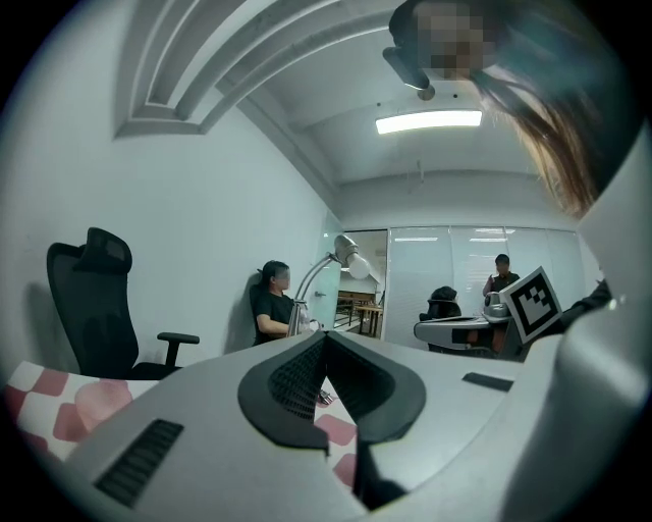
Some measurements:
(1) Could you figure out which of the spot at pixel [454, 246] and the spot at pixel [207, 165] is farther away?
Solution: It's the spot at pixel [454, 246].
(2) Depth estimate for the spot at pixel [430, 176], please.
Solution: Somewhere near 262cm.
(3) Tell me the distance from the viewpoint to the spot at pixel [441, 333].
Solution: About 16cm.
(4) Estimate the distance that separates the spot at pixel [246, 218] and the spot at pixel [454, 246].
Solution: My estimate is 307cm.
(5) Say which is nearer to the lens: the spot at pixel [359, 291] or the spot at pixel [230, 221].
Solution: Pretty sure it's the spot at pixel [230, 221].
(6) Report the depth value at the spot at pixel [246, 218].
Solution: It's 124cm away.
